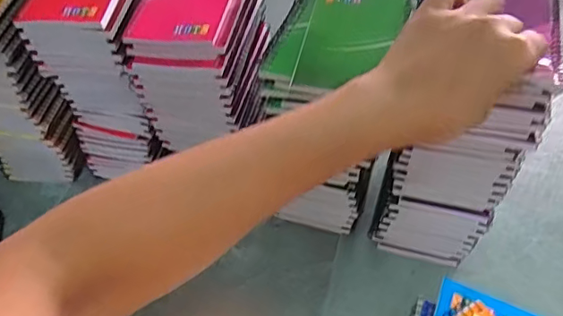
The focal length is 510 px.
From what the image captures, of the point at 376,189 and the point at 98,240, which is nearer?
the point at 98,240

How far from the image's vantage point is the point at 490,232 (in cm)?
55.4

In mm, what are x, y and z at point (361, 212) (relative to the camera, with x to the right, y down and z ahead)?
(87, 61, 565)

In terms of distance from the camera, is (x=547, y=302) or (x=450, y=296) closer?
(x=450, y=296)

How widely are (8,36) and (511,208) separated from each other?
1.813 ft

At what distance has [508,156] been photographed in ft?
1.339

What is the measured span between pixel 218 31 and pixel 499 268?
36.4cm

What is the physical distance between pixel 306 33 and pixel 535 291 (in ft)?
1.114

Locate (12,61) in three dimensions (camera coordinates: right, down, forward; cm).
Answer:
(-27.3, -9.7, 51.4)

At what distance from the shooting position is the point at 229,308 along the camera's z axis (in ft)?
1.669

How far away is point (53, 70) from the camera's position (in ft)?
1.621

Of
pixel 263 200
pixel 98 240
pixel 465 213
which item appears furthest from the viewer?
pixel 465 213

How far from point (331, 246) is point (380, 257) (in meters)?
0.054

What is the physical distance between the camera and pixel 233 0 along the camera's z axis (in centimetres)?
46.9

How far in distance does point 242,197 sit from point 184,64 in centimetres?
21.5

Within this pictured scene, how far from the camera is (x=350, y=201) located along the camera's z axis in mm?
520

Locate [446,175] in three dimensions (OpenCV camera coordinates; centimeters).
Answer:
(14.0, 1.5, 44.4)

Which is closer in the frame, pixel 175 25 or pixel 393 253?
pixel 175 25

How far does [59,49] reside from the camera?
47.1 centimetres

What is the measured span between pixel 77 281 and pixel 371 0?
0.349m

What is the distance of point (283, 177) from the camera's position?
0.920 ft

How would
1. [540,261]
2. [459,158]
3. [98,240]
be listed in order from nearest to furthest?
[98,240] < [459,158] < [540,261]

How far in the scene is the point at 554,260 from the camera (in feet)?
1.743
